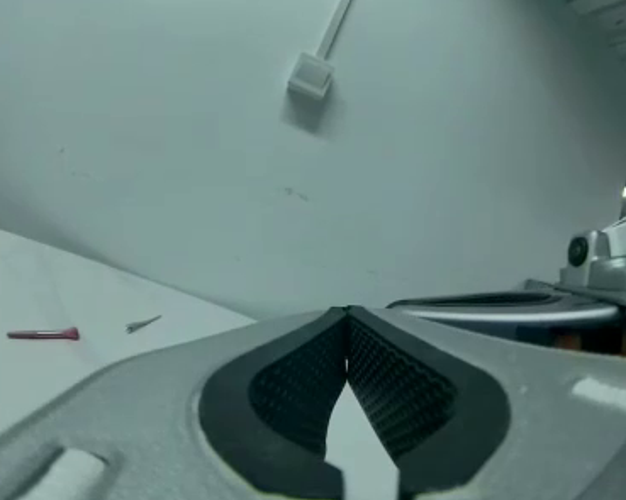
What distance separates the point at [212, 185] from the camera (inches)?
Answer:
22.1 inches.
Between the point at [331, 161] and the point at [428, 241], how far is it (inches)?
Answer:
Roughly 14.8 inches in a straight line.
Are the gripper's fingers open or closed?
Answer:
Closed at the tips
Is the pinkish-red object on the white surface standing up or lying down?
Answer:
It is lying down flat on the white surface.
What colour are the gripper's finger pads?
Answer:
Black
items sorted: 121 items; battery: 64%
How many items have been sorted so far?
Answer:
121 items
How much farther off is the point at [428, 241] than the point at [199, 17] (inches)?
Answer:
It's 11.2 inches farther away.
In this picture, how far from the camera is the spot near [143, 324] (inches)?
Answer:
I'd say 18.7 inches.
